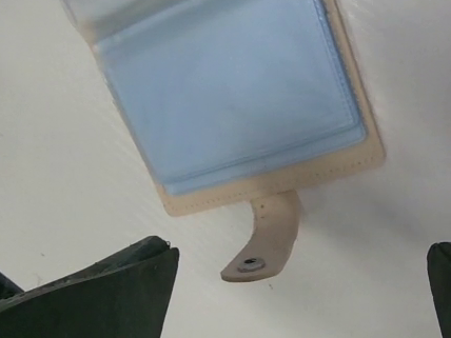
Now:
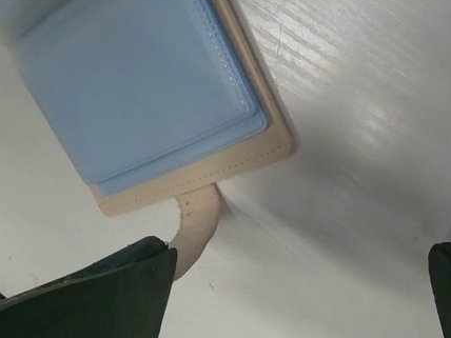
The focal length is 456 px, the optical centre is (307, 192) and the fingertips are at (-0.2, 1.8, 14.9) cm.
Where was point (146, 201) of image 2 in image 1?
[218, 203]
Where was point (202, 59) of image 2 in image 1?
[311, 73]
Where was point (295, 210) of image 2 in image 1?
[368, 219]
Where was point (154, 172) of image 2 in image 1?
[234, 175]
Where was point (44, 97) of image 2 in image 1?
[127, 96]
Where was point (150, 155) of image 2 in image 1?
[234, 159]
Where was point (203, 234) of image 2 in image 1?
[282, 237]
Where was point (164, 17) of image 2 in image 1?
[278, 30]
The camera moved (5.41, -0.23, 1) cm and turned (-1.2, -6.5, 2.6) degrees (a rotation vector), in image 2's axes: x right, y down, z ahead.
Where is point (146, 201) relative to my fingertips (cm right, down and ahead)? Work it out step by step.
In image 1: (218, 203)
Lens distortion: small
Without the rotation = (218, 203) rotated by (1.2, 6.5, -2.6) degrees = (271, 196)
Disparity in x = 271 - 146 = 125 px
Pixels from centre = 271 - 307 = -36 px
Depth = (focal length * move right - pixels from centre * move ahead) / disparity = (456 * 5.41 - (-36) * 1) / 125 = (2466.96 - (-36)) / 125 = 2502.96 / 125 = 20.0 cm
Right of the camera = (x - centre x) * depth / focal length = (146 - 307) * 20.0 / 456 = -7.1 cm
Down from the camera = (y - centre y) * depth / focal length = (201 - 192) * 20.0 / 456 = 0.4 cm
From the fingertips = (right, down, depth) - fingertips = (-7.1, 0.4, 20.0) - (-0.2, 1.8, 14.9) = (-6.9, -1.4, 5.1) cm
Between the fingers? no
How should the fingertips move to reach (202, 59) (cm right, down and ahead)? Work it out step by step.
In image 1: (311, 73)
Lens distortion: small
Without the rotation = (311, 73) rotated by (1.2, 6.5, -2.6) degrees = (357, 61)
Disparity in x = 357 - 202 = 155 px
Pixels from centre = 357 - 307 = 50 px
Depth = (focal length * move right - pixels from centre * move ahead) / disparity = (456 * 5.41 - 50 * 1) / 155 = (2466.96 - 50) / 155 = 2416.96 / 155 = 15.6 cm
Right of the camera = (x - centre x) * depth / focal length = (202 - 307) * 15.6 / 456 = -3.6 cm
Down from the camera = (y - centre y) * depth / focal length = (59 - 192) * 15.6 / 456 = -4.5 cm
From the fingertips = (right, down, depth) - fingertips = (-3.6, -4.5, 15.6) - (-0.2, 1.8, 14.9) = (-3.4, -6.3, 0.7) cm
Between the fingers? no
